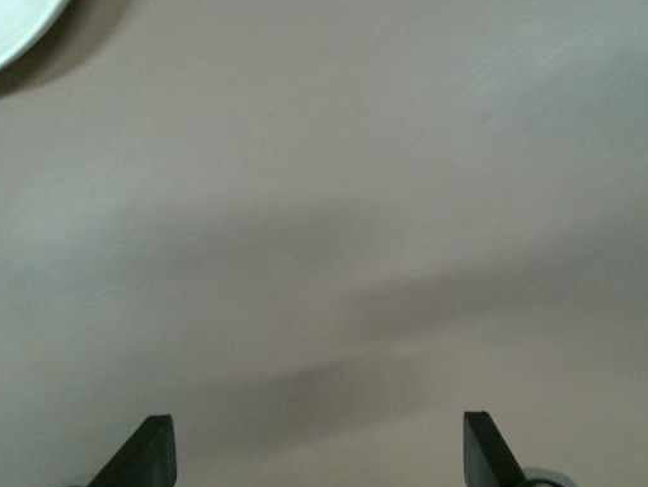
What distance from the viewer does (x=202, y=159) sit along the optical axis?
236mm

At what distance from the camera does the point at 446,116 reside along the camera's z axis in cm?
22.2

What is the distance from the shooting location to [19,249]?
25.3cm

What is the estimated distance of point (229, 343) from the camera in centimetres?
25.1

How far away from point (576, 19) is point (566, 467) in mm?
217

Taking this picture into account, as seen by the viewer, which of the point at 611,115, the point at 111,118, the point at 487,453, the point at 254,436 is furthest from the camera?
the point at 254,436

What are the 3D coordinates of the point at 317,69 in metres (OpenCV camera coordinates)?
(-0.003, -0.079, 0.224)

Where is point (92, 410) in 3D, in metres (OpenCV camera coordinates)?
(-0.122, 0.088, 0.265)

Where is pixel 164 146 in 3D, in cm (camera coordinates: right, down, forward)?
(-7.5, -4.6, 23.7)

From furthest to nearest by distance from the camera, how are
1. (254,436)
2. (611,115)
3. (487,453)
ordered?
(254,436) → (611,115) → (487,453)

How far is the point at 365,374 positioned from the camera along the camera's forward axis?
0.25 m

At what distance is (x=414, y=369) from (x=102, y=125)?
0.19 meters

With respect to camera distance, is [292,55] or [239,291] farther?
[239,291]

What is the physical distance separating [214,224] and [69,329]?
0.10m

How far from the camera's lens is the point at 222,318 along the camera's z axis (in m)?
0.25

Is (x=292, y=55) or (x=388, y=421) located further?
(x=388, y=421)

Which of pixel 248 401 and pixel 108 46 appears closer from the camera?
pixel 108 46

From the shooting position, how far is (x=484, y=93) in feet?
0.72

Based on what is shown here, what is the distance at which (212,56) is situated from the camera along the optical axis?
22.8 cm

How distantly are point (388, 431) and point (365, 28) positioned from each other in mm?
196

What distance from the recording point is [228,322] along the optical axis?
249 millimetres

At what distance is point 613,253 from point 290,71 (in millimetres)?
174

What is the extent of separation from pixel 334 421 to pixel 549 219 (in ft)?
0.48
